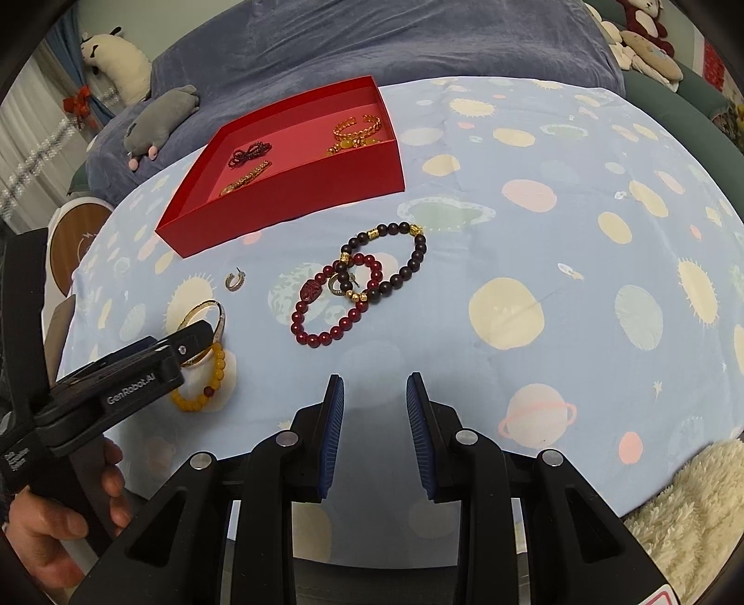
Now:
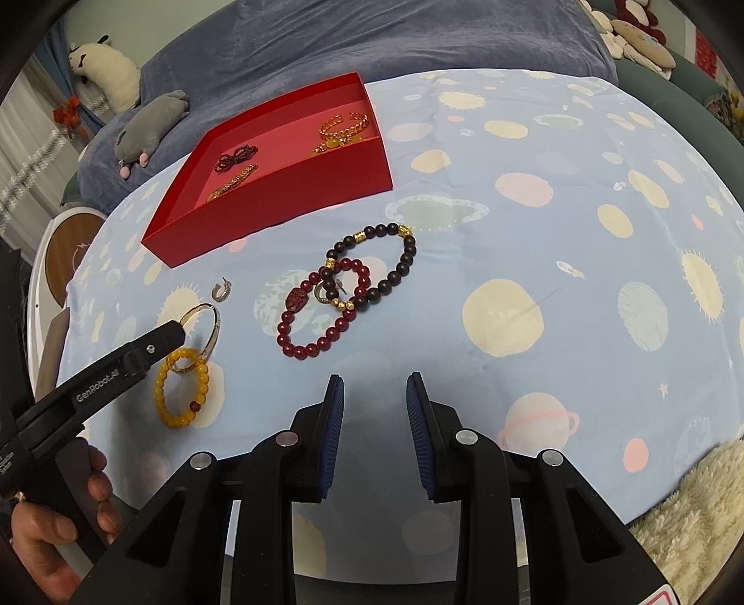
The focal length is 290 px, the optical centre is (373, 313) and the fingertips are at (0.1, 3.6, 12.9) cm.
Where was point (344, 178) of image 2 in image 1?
[359, 178]
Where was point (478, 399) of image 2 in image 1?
[482, 389]
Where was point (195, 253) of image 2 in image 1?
[208, 244]
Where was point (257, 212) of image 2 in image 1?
[271, 208]
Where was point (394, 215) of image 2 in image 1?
[406, 215]
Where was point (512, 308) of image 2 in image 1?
[515, 305]
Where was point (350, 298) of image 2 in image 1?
[363, 290]
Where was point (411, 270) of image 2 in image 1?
[421, 266]
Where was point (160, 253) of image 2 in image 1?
[173, 243]
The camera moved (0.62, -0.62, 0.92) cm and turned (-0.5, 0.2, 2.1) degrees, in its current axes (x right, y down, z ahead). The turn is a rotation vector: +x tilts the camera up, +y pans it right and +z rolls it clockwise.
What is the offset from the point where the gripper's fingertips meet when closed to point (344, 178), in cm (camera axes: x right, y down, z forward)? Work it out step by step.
In image 1: (359, 178)
Lens distortion: small
Without the rotation = (359, 178) rotated by (0.5, -0.2, -2.1) degrees = (353, 176)
Disparity in x = 353 - 344 = 9 px, too small to triangulate
Depth by eye ≈ 19.8 cm
Right of the camera ≈ -2.1 cm
Down from the camera ≈ -10.0 cm
From the fingertips = (right, down, depth) - fingertips = (-2.1, -10.0, 19.8) - (0.1, 3.6, 12.9) = (-2.2, -13.6, 6.9) cm
If I closed now, would that point be between the fingertips? no
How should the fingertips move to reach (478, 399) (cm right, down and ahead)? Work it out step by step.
In image 1: (482, 389)
Lens distortion: too large to triangulate
Depth by eye ≈ 13.1 cm
Right of the camera ≈ 5.2 cm
Down from the camera ≈ 4.2 cm
From the fingertips = (right, down, depth) - fingertips = (5.2, 4.2, 13.1) - (0.1, 3.6, 12.9) = (5.1, 0.6, 0.2) cm
If I closed now, would that point be between the fingertips? no
